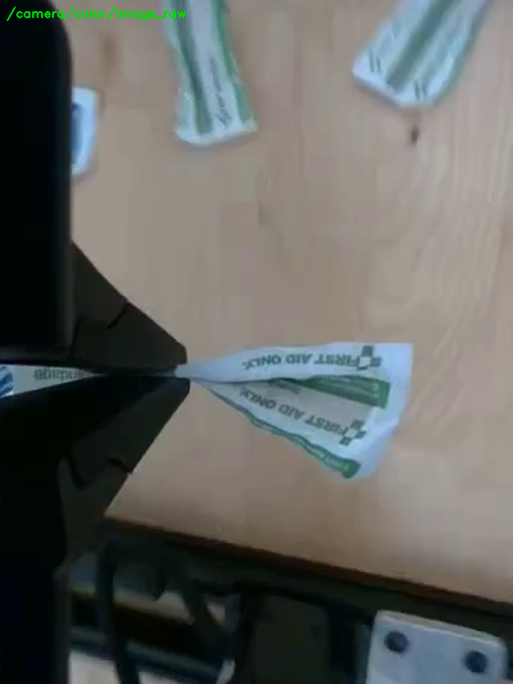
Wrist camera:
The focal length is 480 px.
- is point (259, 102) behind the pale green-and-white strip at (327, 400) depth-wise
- yes
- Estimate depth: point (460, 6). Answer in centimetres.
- 16.1 cm
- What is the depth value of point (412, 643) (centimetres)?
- 23.7 cm
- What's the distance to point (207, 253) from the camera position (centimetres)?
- 20.9 cm
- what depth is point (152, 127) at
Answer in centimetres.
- 20.0 cm
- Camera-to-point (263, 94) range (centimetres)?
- 18.5 cm
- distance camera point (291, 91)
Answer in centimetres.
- 18.2 cm
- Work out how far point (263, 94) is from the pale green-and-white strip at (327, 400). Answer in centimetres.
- 13.5 cm
